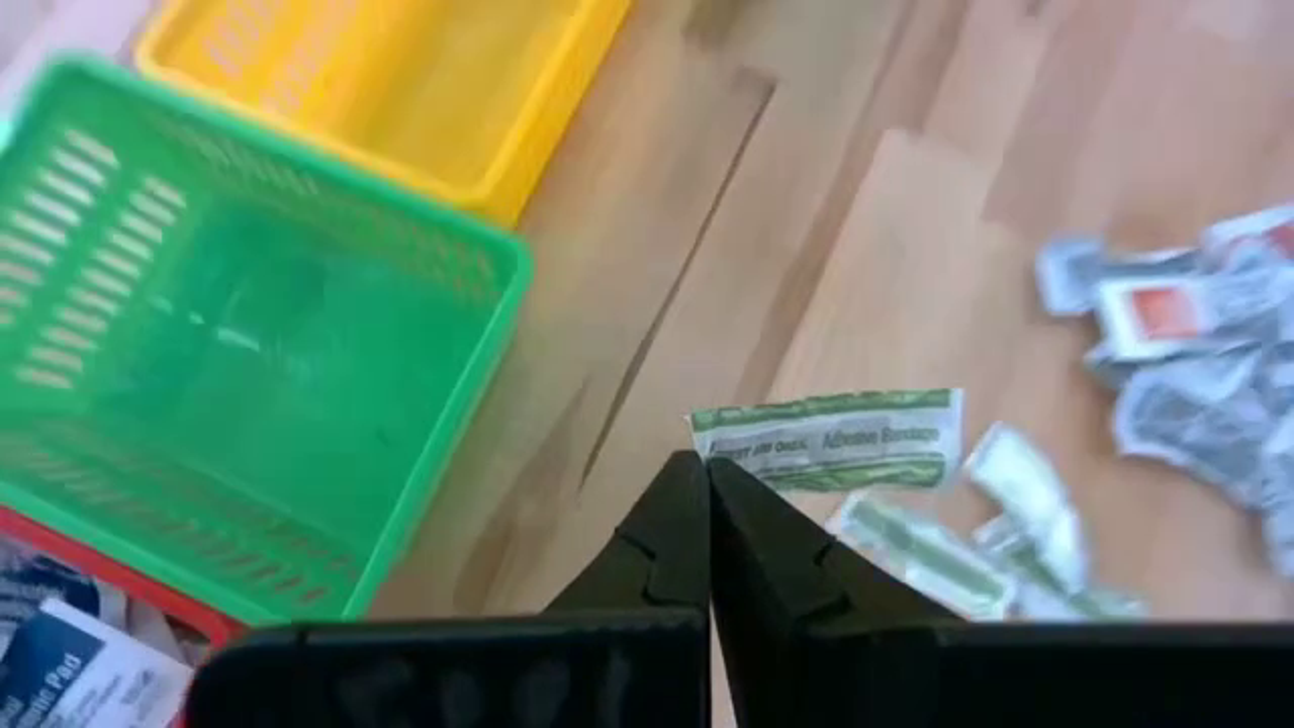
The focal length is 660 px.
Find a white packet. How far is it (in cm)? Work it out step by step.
Pixel: (1007, 468)
Opposite edges: (1018, 522), (1065, 484)
Apparent size = √((1065 - 1018)² + (522 - 484)²) = 60 px
Actual size ≈ 2.0 cm
Depth = focal length · actual size / apparent size = 660 · 2.0 / 60 = 22.0 cm
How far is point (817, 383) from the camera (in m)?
0.22
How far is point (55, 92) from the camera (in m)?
0.18
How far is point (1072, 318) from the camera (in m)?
0.23
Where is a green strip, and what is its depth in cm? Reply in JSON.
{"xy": [922, 397], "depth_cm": 12.4}
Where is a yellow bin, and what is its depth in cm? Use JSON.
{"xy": [433, 87], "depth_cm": 24.2}
